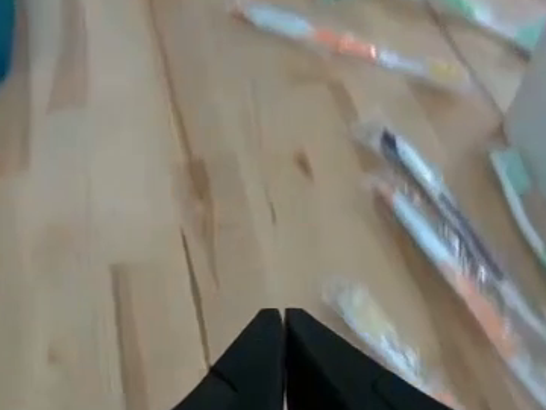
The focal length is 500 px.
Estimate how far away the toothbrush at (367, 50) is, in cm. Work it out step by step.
Actual span: about 18.5 cm
Edge pixels: (236, 8), (470, 83)
Span in pixels = sqrt((470 - 236)^2 + (83 - 8)^2) = 246 px
Distance = focal length * actual span / span in pixels = 500 * 18.5 / 246 = 37.6 cm
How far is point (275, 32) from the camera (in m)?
0.37
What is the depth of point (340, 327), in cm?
26.0
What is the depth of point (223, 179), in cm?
30.9
